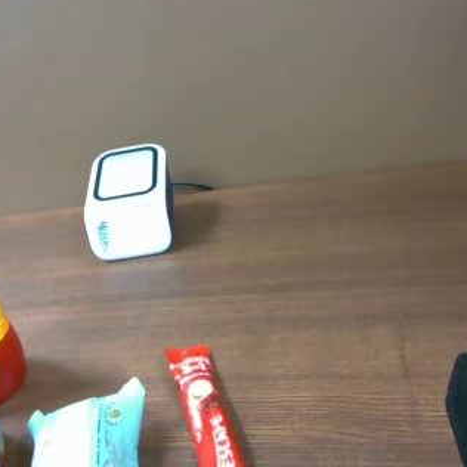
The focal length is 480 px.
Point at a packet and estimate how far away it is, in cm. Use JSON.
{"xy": [84, 436], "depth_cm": 26.8}
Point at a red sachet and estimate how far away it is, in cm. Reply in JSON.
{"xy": [189, 361], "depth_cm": 34.8}
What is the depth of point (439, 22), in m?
0.519
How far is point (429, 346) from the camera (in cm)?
33.5
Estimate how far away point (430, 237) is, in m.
0.454
